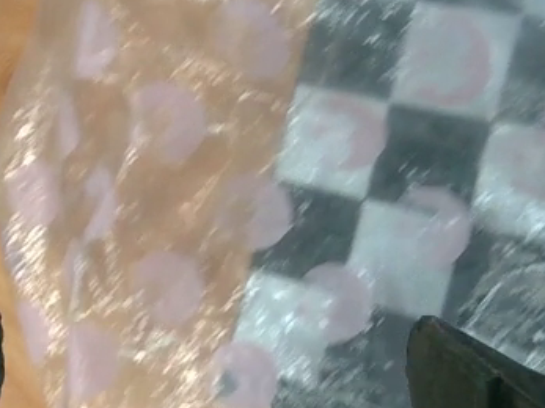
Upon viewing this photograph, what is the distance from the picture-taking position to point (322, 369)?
0.23m

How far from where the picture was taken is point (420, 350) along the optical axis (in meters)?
0.14

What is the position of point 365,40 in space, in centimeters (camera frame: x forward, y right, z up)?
(22.5, 3.0, 5.3)

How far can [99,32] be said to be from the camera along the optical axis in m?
0.21

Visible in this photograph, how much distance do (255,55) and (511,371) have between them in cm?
13.3

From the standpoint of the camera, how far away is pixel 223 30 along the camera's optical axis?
20.6 centimetres

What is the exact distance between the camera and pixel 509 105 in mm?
224

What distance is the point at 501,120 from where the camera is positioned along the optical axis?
0.735ft

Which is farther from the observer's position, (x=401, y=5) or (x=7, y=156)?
(x=7, y=156)

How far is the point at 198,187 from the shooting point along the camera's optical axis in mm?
219

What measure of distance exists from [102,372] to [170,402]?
0.03 metres

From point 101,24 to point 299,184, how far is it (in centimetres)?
8.2

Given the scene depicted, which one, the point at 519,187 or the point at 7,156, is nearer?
the point at 519,187

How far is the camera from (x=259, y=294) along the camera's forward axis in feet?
0.73

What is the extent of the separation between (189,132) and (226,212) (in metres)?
0.03

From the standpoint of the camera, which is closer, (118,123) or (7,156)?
(118,123)

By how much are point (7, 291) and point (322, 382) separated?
18.9cm

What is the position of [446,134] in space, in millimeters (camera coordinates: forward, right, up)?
(227, 57, 23)

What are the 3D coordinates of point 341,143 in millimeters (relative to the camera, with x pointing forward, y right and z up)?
(228, 23, 20)

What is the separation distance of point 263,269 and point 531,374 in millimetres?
123

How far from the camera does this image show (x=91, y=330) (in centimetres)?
23.8
